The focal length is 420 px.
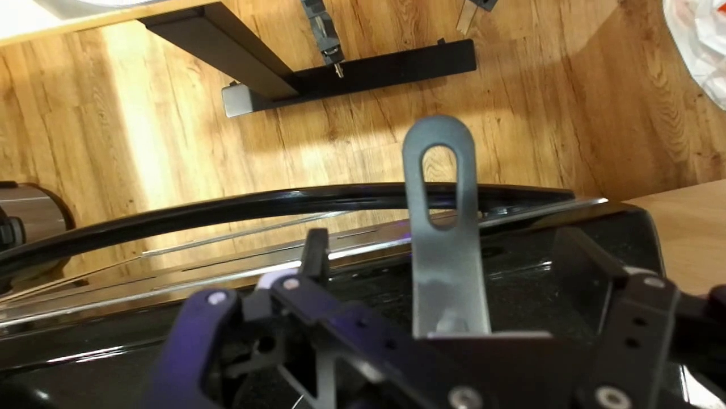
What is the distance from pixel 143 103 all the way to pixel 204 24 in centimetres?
82.0

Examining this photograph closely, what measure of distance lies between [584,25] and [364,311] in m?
1.290

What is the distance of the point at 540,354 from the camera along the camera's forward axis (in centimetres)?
9.2

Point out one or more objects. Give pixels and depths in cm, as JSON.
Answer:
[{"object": "handle", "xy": [448, 272], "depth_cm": 17.0}]

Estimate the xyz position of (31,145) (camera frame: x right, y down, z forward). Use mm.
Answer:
(-1009, -182, 1258)

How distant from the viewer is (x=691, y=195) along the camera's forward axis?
0.917 m

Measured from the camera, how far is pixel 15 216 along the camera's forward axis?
3.630 ft

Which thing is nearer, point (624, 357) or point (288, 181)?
point (624, 357)

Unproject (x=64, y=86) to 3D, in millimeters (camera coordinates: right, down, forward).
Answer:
(-894, -355, 1239)

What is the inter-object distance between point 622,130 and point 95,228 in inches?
48.34

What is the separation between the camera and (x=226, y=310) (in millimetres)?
103

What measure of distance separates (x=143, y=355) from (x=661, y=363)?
0.307 m

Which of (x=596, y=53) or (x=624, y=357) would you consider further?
(x=596, y=53)

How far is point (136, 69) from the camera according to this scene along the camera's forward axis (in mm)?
1216

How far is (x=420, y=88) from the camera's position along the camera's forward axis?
1162mm

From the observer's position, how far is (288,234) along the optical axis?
3.782 feet

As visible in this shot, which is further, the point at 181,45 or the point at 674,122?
the point at 674,122

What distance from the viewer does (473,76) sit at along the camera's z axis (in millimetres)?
1150
